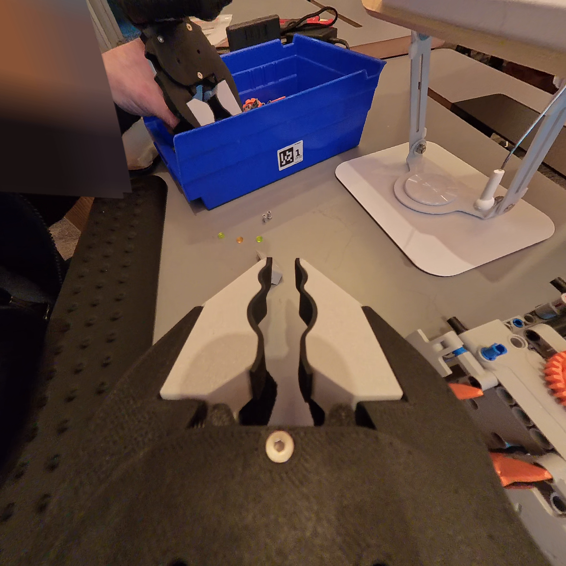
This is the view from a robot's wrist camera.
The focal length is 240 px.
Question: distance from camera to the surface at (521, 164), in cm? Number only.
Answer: 20.1

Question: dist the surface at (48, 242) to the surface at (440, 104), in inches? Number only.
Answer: 25.2

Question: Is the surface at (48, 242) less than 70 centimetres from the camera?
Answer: yes

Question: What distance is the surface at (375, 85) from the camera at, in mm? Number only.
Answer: 312

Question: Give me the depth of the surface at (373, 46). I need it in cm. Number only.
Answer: 55.9

